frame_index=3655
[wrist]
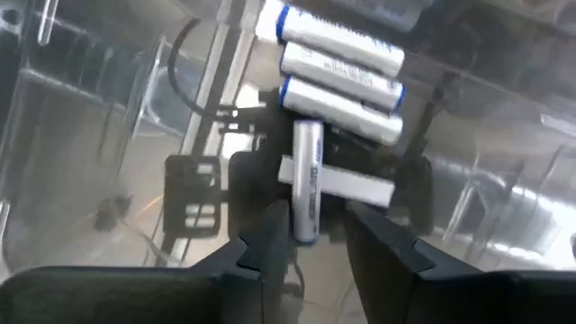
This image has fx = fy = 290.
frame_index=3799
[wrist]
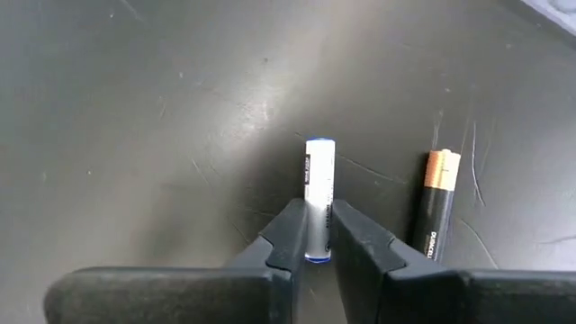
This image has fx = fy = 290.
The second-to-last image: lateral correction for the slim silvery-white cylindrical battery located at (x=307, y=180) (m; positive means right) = -0.004
